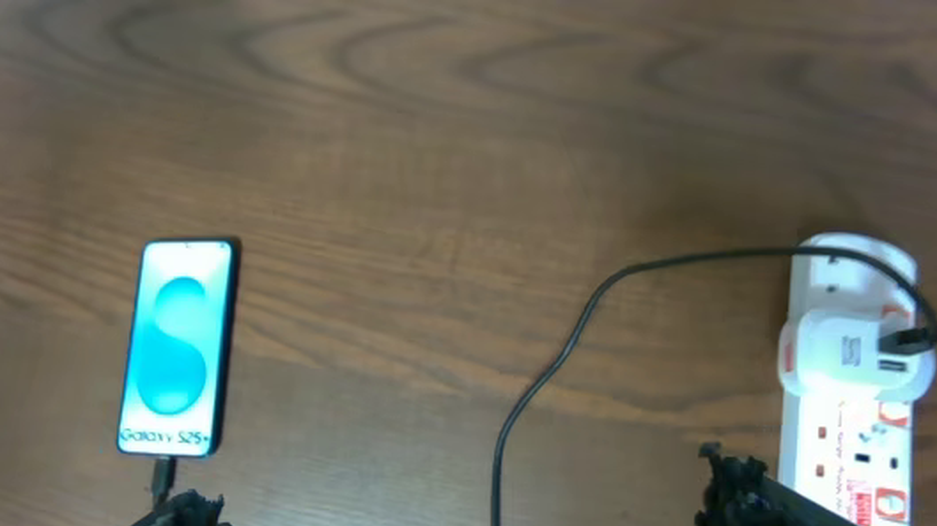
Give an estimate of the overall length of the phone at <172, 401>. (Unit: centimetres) 15.5 cm
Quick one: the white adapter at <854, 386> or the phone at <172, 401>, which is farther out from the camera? The phone
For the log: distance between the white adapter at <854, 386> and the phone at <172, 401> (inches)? 16.8 in
